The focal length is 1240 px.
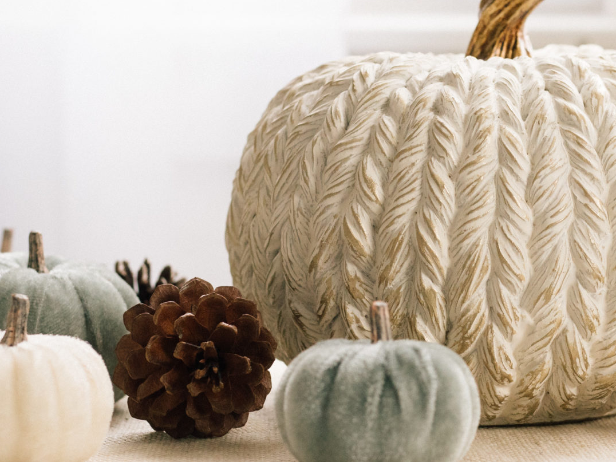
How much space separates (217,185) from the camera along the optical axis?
58.7 inches

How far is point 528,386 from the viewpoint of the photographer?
693mm

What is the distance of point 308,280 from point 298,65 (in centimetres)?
74

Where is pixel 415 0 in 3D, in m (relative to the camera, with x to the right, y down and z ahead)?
(0.14, -0.30, 1.63)

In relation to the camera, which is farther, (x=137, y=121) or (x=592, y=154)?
(x=137, y=121)

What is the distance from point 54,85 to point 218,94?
21cm

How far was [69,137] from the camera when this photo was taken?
150cm

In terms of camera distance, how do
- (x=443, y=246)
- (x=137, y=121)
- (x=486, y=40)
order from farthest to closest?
1. (x=137, y=121)
2. (x=486, y=40)
3. (x=443, y=246)

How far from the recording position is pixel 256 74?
1.44 meters

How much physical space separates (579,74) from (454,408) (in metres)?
0.23

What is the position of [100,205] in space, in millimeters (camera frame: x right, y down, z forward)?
(-241, -30, 1504)

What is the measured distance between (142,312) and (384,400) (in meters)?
0.18

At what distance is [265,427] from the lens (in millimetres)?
742

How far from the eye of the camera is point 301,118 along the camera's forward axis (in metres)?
0.75

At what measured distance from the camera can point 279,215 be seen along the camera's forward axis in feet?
2.42

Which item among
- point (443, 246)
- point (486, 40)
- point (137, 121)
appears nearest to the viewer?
point (443, 246)

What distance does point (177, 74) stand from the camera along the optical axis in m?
1.47

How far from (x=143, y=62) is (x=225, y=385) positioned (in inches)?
33.2

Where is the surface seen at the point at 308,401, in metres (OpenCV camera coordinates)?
(0.00, 0.08, 0.59)

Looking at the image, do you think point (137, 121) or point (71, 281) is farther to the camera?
point (137, 121)

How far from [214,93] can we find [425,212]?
0.82 m

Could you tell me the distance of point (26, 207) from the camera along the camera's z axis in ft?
5.03
